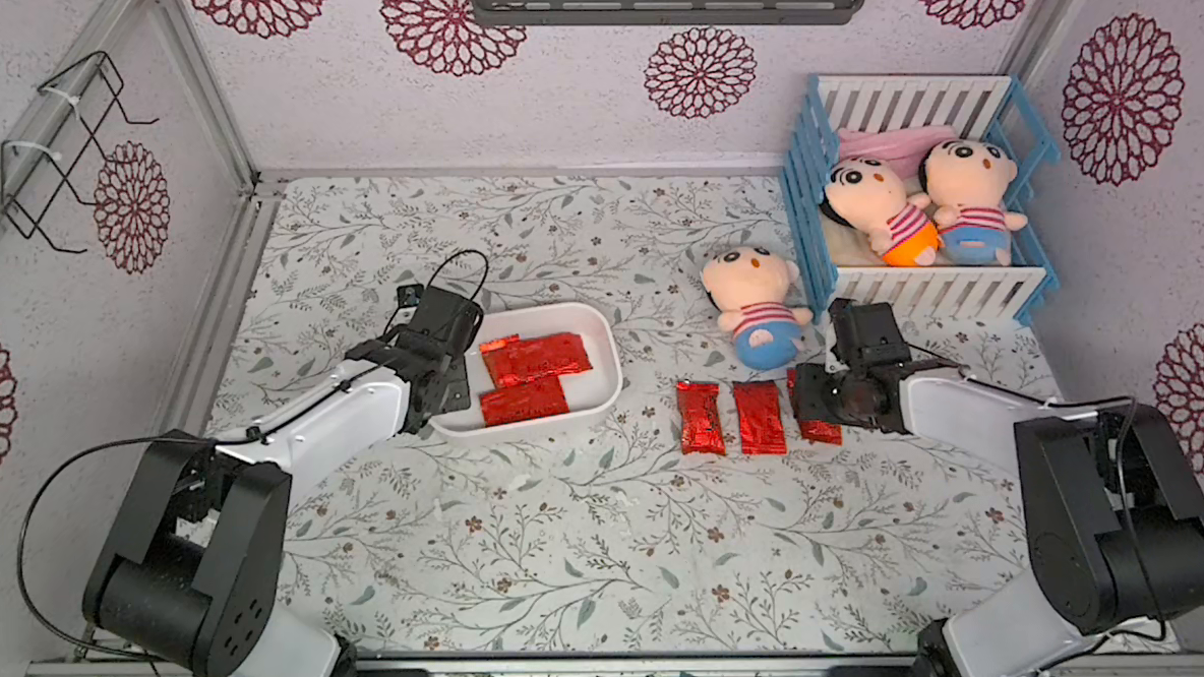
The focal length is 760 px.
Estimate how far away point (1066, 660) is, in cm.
56.0
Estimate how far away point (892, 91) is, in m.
1.08
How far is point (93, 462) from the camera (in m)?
0.47
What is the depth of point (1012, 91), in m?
1.08
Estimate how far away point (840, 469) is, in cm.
92.3
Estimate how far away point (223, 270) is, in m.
1.17
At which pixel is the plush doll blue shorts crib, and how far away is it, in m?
(967, 181), 1.020 m
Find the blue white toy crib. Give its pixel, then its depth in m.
(910, 196), 1.053 m
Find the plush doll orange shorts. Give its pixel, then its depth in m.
(870, 197), 1.030 m
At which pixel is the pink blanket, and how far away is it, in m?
(903, 150), 1.117 m
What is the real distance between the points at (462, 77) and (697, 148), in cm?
40.6
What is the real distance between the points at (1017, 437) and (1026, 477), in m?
0.03
